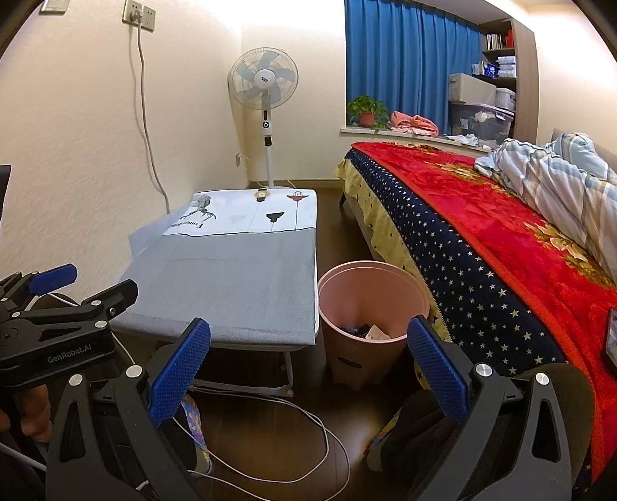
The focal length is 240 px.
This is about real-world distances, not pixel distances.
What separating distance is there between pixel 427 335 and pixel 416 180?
66.3 centimetres

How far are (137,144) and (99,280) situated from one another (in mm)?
375

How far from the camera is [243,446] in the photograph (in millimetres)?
433

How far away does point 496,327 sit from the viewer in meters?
0.270

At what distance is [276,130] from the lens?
5.556 feet

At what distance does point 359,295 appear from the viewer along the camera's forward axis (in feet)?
2.086

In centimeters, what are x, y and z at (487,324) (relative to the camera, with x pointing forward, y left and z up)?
(29.0, -27.8, -11.3)

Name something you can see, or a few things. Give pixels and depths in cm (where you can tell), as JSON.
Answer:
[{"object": "pink trash bin", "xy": [371, 306], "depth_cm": 64.6}, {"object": "phone", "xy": [616, 342]}, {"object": "standing fan", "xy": [264, 85], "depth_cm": 121.9}]

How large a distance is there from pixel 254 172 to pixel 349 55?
157.7 cm

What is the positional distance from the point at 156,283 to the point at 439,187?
756 mm

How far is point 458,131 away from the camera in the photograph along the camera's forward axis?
6.741ft

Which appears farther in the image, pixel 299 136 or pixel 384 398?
pixel 299 136

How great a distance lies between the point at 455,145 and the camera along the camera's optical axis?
68.68 inches

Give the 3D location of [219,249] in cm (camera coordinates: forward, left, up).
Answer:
(59.2, 22.7, 0.3)

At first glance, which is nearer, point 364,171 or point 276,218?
point 276,218

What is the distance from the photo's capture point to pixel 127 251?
0.497 meters

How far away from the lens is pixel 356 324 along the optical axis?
68.3cm

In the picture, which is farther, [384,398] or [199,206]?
[199,206]
